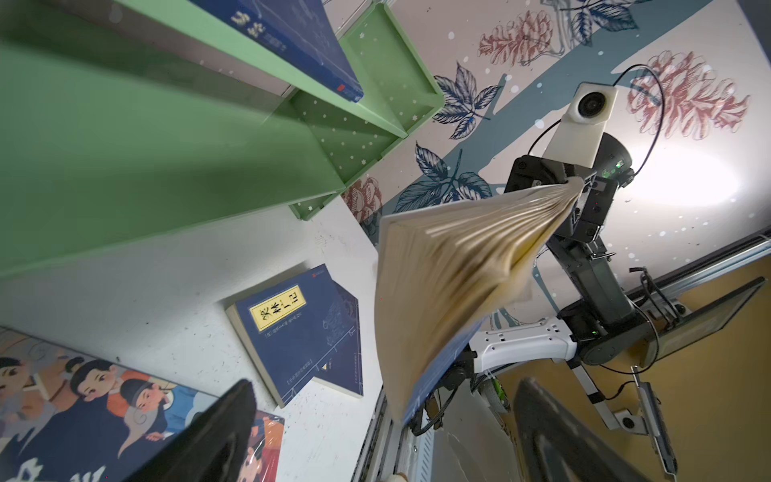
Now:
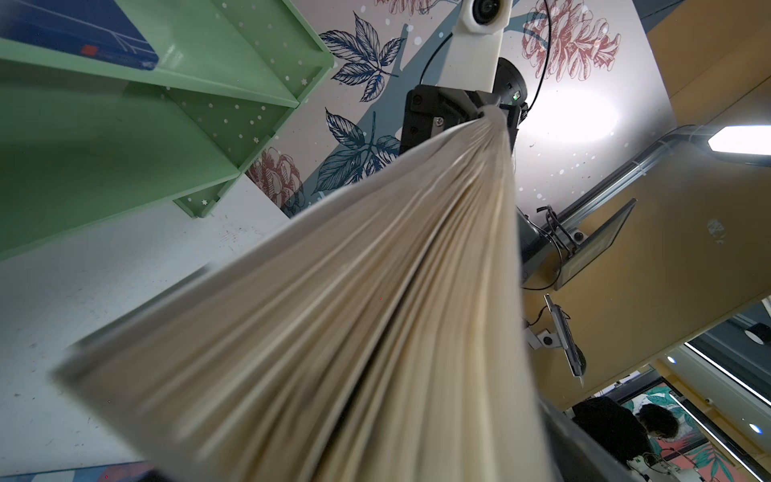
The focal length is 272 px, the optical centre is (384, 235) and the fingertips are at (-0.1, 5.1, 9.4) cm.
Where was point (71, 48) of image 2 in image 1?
[333, 86]
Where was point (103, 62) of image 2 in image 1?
[338, 95]
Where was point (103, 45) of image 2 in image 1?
[347, 85]
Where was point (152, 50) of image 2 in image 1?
[361, 89]
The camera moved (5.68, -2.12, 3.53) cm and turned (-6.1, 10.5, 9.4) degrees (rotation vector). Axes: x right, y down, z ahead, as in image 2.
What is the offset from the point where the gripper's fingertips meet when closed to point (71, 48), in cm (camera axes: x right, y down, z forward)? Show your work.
In image 1: (333, 86)
Lens distortion: small
Without the rotation = (333, 86) rotated by (6.1, -10.5, -9.4) degrees = (243, 51)
Disparity in x = 243 − 71 = 172 px
Pixels from centre = 243 − 384 = -141 px
Depth = (focal length × move right − pixels from centre × move ahead) ÷ disparity = (272 × 5.68 − (-141) × 3.53) ÷ 172 = (1544.96 − (-497.73)) ÷ 172 = 2042.69 ÷ 172 = 11.9 cm
Right of the camera ≈ -13.8 cm
Down from the camera ≈ -7.6 cm
Offset = (right, down, depth) − fingertips = (-13.8, -7.6, 11.9) − (-0.1, 5.1, 9.4) = (-13.7, -12.7, 2.5) cm
Between the fingers? no
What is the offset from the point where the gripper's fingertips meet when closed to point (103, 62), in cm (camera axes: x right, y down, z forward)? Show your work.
In image 1: (338, 95)
Lens distortion: small
Without the rotation = (338, 95) rotated by (6.1, -10.5, -9.4) degrees = (251, 61)
Disparity in x = 251 − 103 = 148 px
Pixels from centre = 251 − 384 = -133 px
Depth = (focal length × move right − pixels from centre × move ahead) ÷ disparity = (272 × 5.68 − (-133) × 3.53) ÷ 148 = (1544.96 − (-469.49)) ÷ 148 = 2014.45 ÷ 148 = 13.6 cm
Right of the camera ≈ -14.1 cm
Down from the camera ≈ -8.1 cm
Offset = (right, down, depth) − fingertips = (-14.1, -8.1, 13.6) − (-0.1, 5.1, 9.4) = (-14.0, -13.2, 4.2) cm
Between the fingers? no
